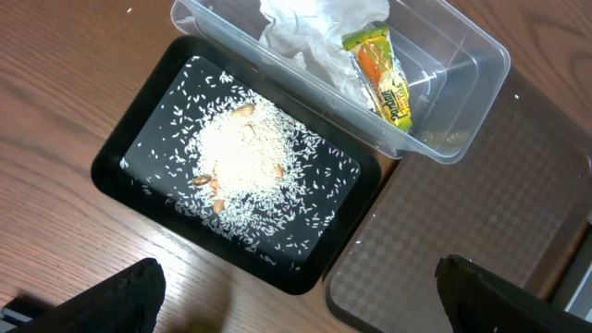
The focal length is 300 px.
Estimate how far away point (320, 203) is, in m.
0.378
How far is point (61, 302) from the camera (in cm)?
33.7
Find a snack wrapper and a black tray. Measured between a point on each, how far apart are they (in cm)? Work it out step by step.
Snack wrapper: pixel (368, 46), depth: about 32.9 cm
Black tray: pixel (117, 184), depth: about 33.1 cm
Offset across the image: about 31.6 cm
Depth offset = 33.1 - 32.9 = 0.2 cm
Total distance = sqrt(offset across the image^2 + depth offset^2) = sqrt(31.6^2 + 0.2^2) = 31.6 cm
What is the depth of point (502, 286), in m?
0.071
